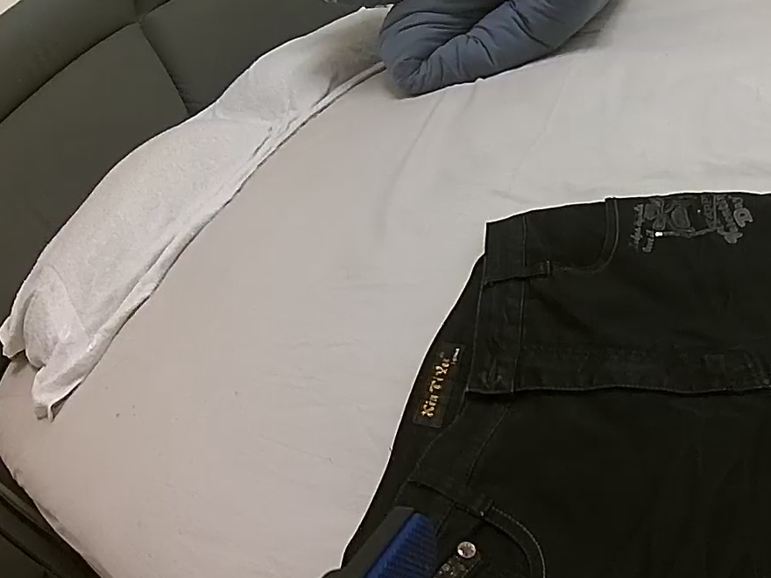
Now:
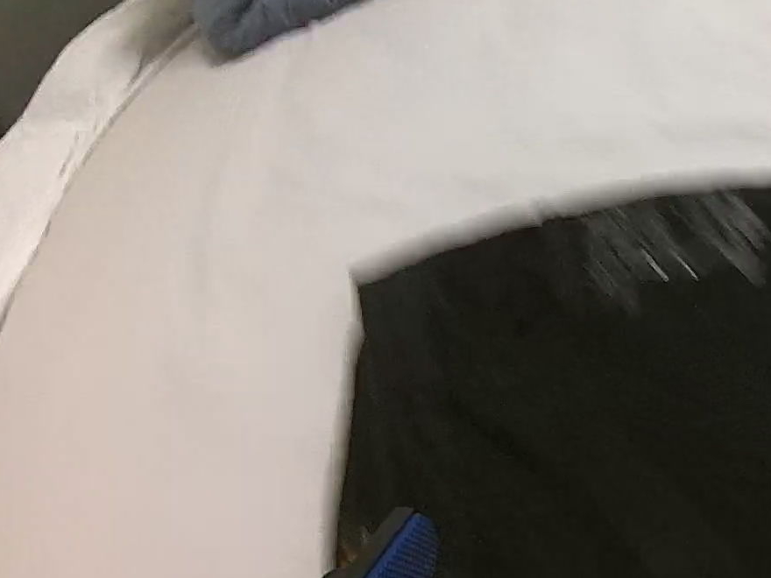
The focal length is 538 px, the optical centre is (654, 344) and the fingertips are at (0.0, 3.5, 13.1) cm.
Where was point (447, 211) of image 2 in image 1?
[552, 202]
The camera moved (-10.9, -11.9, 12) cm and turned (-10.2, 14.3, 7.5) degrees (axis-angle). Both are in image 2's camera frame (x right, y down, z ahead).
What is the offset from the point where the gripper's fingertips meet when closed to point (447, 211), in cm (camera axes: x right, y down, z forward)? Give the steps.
In image 1: (552, 202)
Lens distortion: significant, but it mostly cancels in the depth
With the camera's turn undone = (552, 202) rotated by (10.2, -14.3, -7.5) degrees = (362, 101)
Shift in y = 101 - 211 = -110 px
Pixels from centre = 101 - 344 = -243 px
Depth = (focal length * move down - pixels from centre * move ahead) / shift = (538 * (-11.9) - (-243) * 12) / (-110) = (-6402.2 - (-2916)) / (-110) = -3486.2 / (-110) = 31.7 cm
Right of the camera ~ -13.1 cm
Down from the camera ~ -8.5 cm
Offset = (right, down, depth) - fingertips = (-13.1, -8.5, 31.7) - (0.0, 3.5, 13.1) = (-13.1, -12.0, 18.6) cm
Between the fingers? no
